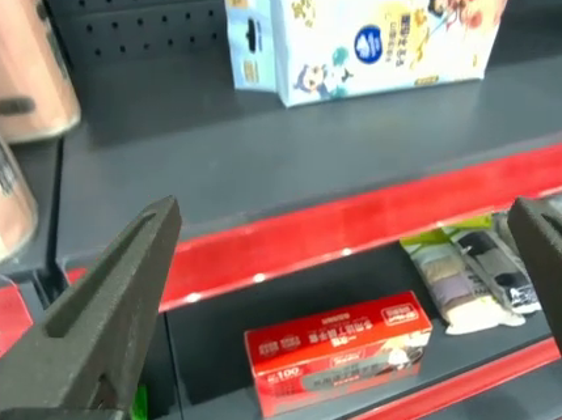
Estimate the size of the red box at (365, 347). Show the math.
Actual size ~ 23.3 cm
Edges: (253, 375), (430, 331)
Size in the image = sqrt((430 - 253)**2 + (375 - 331)**2) = 182 px
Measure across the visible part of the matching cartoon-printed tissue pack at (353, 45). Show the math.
Actual size ~ 24.3 cm
Edges: (229, 45), (491, 45)
Size in the image = 491 - 229 = 262 px
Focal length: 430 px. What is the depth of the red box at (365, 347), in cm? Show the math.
Distance = focal length * actual size / size in the image = 430 * 23.3 / 182 = 55.0 cm
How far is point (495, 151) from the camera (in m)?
0.333
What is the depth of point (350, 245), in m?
0.307
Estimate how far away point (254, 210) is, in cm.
28.6
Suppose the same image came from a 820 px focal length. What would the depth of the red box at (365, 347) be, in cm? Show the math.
Distance = focal length * actual size / size in the image = 820 * 23.3 / 182 = 105.0 cm
